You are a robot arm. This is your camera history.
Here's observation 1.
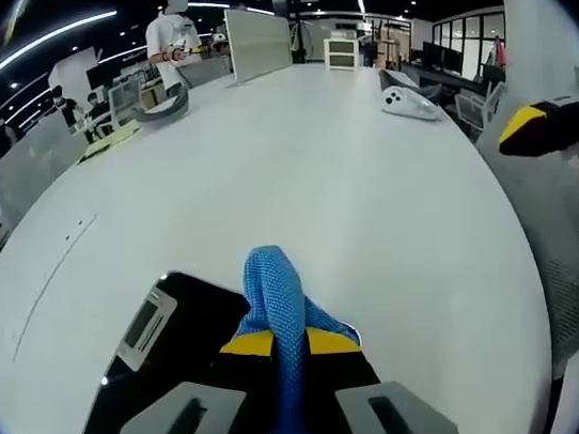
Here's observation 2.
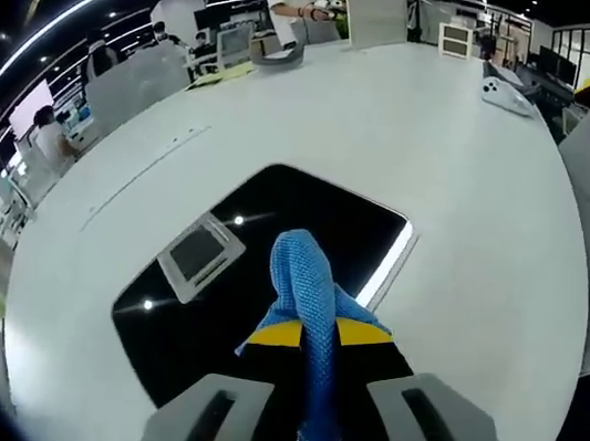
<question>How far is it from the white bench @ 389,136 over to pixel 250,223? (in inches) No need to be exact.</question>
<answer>8</answer>
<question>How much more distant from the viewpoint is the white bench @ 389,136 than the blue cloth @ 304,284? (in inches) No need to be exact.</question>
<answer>6</answer>
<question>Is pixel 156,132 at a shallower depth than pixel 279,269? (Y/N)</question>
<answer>N</answer>
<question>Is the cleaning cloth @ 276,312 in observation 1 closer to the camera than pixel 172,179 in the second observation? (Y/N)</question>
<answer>Y</answer>
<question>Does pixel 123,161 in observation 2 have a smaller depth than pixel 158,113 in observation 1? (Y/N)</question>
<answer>Y</answer>
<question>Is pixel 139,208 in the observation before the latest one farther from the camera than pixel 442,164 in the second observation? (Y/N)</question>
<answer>Y</answer>
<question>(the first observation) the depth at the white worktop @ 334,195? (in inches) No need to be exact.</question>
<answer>9</answer>
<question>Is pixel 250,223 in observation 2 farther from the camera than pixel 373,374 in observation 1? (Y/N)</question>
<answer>Y</answer>
